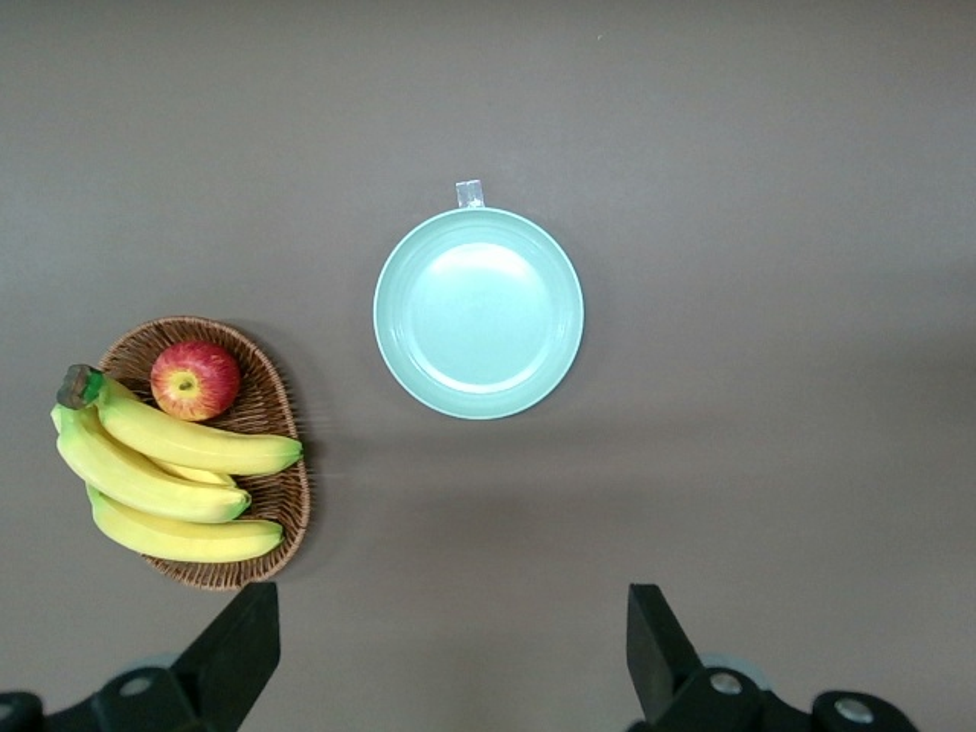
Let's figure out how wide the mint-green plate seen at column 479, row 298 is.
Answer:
I'd put it at 19.6 cm.
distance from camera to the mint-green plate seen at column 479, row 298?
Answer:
The camera is 56.8 cm from the mint-green plate seen at column 479, row 298.
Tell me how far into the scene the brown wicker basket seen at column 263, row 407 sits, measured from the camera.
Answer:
I'd say 58.8 cm.
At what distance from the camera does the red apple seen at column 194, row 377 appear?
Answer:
About 53.3 cm from the camera.
